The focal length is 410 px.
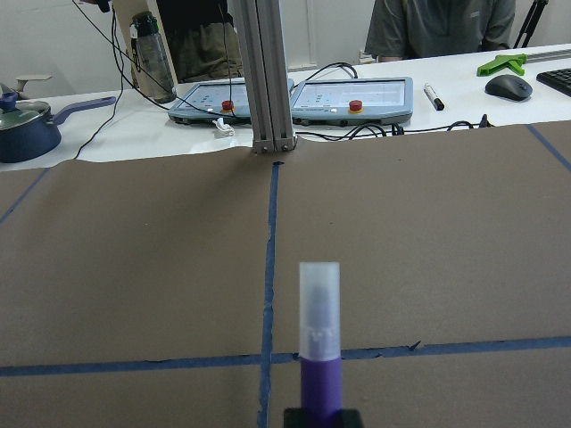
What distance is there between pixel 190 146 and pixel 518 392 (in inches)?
31.63

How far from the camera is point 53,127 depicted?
1013mm

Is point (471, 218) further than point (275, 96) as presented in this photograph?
No

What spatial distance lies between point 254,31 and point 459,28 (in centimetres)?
98.7

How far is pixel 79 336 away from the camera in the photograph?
0.412m

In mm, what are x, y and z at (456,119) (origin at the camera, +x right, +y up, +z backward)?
(379, 209, -922)

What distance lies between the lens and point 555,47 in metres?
1.194

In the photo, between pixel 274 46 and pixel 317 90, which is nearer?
pixel 274 46

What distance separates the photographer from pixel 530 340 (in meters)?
0.356

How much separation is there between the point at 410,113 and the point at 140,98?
79.9 centimetres

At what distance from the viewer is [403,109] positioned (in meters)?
0.919

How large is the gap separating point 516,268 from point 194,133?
784 mm

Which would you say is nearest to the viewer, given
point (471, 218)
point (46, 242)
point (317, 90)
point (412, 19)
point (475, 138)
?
point (471, 218)

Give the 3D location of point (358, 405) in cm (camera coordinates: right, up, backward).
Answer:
(5.7, -15.2, -32.6)

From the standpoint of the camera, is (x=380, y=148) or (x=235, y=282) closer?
(x=235, y=282)

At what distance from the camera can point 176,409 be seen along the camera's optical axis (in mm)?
339

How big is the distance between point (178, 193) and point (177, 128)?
1.571 ft

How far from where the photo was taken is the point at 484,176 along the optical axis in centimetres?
55.7

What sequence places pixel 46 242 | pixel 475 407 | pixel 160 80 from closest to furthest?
pixel 475 407
pixel 46 242
pixel 160 80

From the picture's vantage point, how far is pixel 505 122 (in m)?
0.882

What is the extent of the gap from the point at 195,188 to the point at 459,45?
3.587 feet

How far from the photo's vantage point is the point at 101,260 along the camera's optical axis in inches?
19.79

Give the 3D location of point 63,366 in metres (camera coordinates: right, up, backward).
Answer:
(-0.208, -0.144, -0.384)
